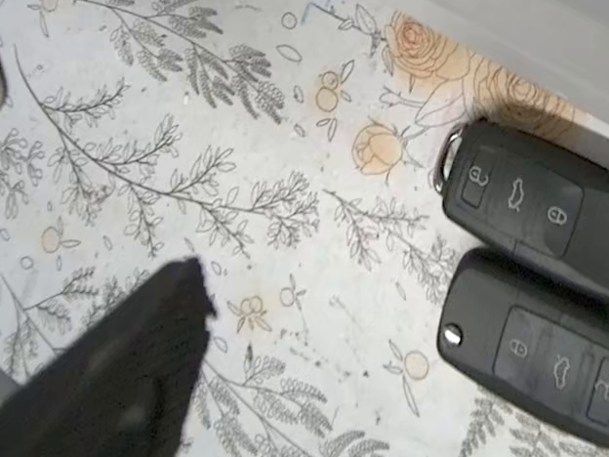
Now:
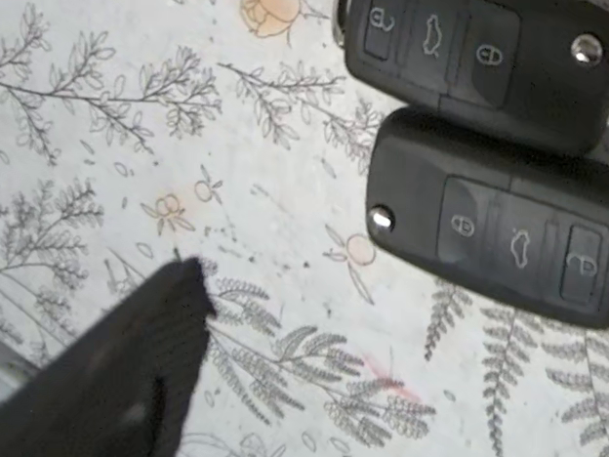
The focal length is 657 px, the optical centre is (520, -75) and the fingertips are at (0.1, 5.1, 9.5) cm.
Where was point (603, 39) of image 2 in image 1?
out of view
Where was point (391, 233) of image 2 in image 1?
[458, 348]
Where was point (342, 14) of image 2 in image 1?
[443, 166]
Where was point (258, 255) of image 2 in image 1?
[324, 360]
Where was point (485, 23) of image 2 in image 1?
[557, 191]
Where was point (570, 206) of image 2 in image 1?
[603, 342]
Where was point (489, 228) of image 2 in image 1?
[538, 353]
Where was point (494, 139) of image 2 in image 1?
[551, 281]
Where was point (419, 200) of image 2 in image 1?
[486, 323]
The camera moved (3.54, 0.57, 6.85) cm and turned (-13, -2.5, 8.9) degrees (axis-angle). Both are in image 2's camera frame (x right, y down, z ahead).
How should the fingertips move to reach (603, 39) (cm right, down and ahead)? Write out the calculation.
In image 1: out of view, so can't triangulate
Estimated depth ~ 13.6 cm
Right of the camera ~ 1.7 cm
Down from the camera ~ 2.2 cm
From the fingertips = (right, down, depth) - fingertips = (1.7, 2.2, 13.6) - (0.1, 5.1, 9.5) = (1.6, -2.9, 4.1) cm
Would closing now pinch that exact spot? no
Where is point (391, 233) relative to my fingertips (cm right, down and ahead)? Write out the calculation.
In image 1: (458, 348)
Lens distortion: small
Corrected for the turn = (458, 348) rotated by (13, 2.5, -8.9) degrees = (540, 163)
Parallax in x = 540 - 391 = 149 px
Pixels from centre = 540 - 520 = 20 px
Depth = (focal length * move right - pixels from centre * move ahead) / parallax = (657 * 3.54 - 20 * 6.85) / 149 = (2325.78 - 137) / 149 = 2188.78 / 149 = 14.7 cm
Right of the camera ~ -2.9 cm
Down from the camera ~ 6.4 cm
From the fingertips = (right, down, depth) - fingertips = (-2.9, 6.4, 14.7) - (0.1, 5.1, 9.5) = (-3.0, 1.3, 5.2) cm
Would closing now pinch that exact spot? no
